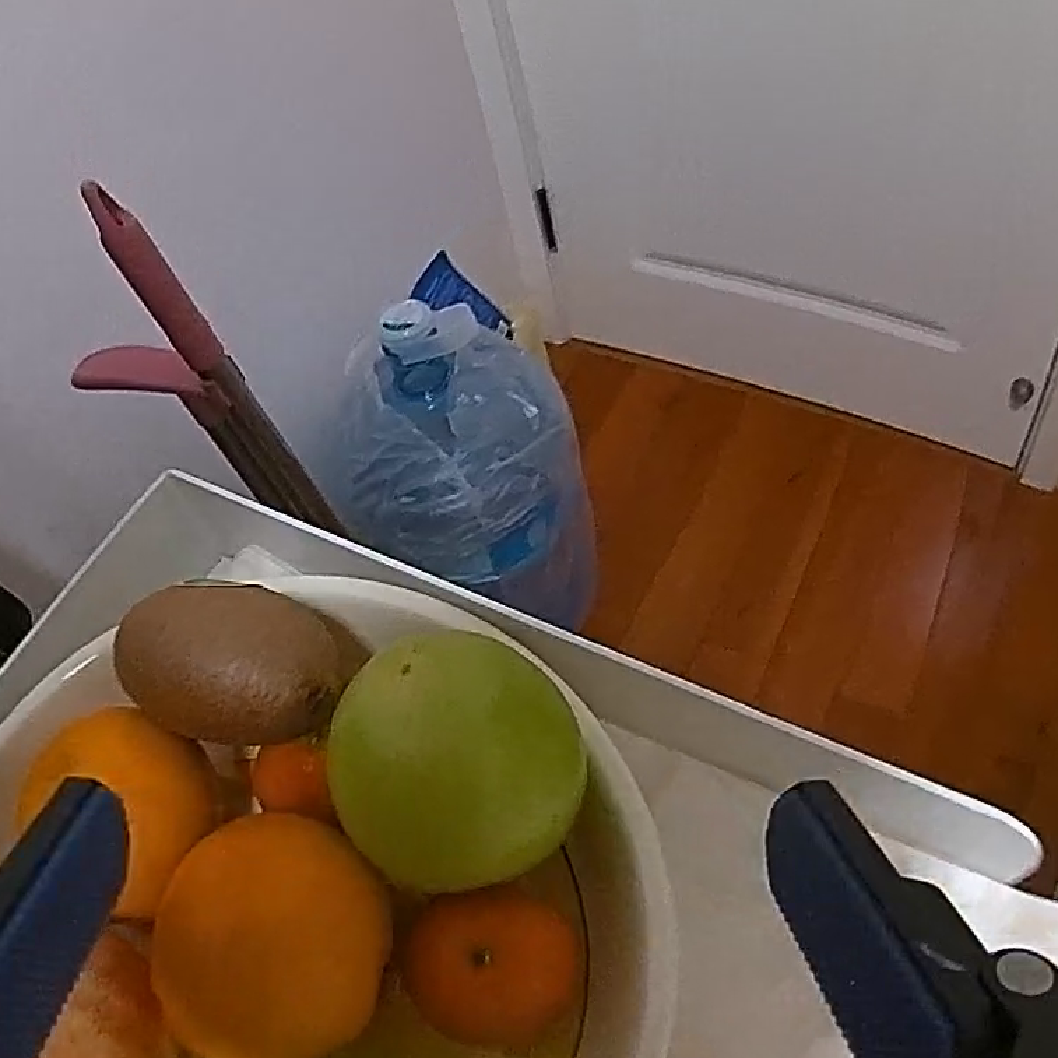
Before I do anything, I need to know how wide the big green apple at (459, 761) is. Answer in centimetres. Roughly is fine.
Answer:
Best guess: 5 cm.
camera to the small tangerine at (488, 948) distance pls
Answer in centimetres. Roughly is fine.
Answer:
Close to 16 cm.
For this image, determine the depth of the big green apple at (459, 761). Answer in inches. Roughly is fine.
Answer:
It's 6 in away.
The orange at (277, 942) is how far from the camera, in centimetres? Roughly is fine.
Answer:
I'd estimate 15 cm.
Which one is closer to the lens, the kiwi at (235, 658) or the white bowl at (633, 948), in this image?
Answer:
The white bowl is nearer the lens.
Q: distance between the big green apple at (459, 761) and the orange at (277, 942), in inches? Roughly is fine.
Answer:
Best guess: 2 in.
